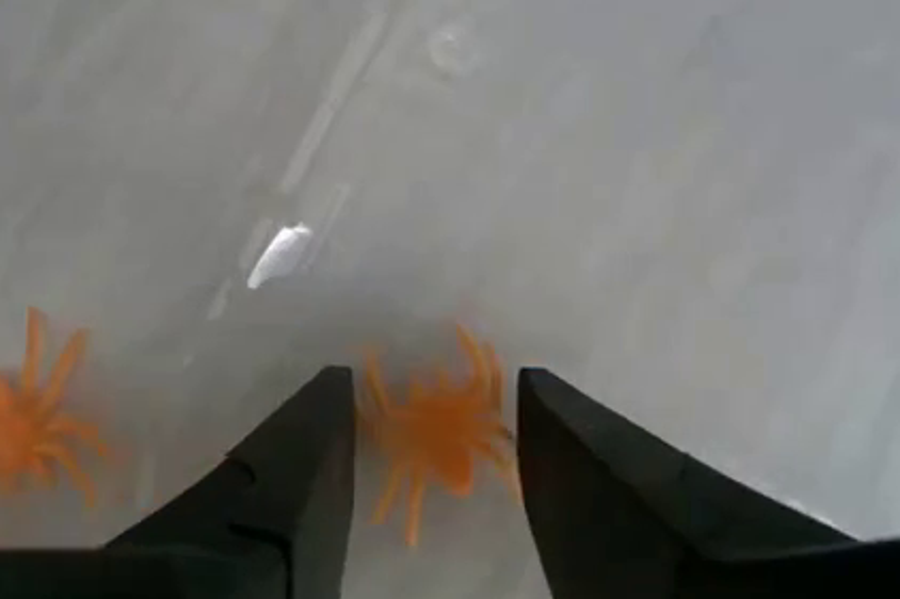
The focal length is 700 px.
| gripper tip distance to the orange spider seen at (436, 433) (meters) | 0.006 |
